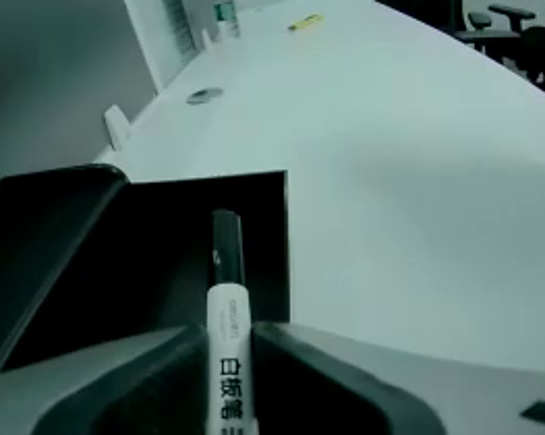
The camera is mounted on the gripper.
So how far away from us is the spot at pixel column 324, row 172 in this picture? approx. 28.2 cm
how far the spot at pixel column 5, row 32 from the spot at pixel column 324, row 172 approx. 34.0 cm
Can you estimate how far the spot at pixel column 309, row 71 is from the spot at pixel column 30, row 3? approx. 42.2 cm
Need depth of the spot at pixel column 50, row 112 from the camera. approx. 27.3 cm
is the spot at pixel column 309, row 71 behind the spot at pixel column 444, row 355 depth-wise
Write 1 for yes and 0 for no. 1
